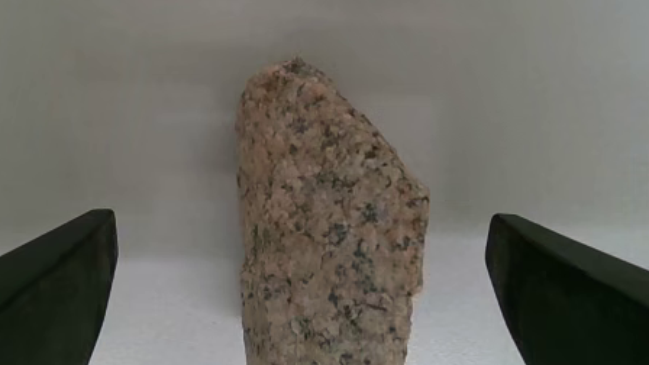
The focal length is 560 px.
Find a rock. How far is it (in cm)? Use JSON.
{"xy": [333, 209], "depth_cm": 9.4}
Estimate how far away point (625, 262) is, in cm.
8.3
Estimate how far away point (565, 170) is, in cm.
13.8
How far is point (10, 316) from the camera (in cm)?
6.8
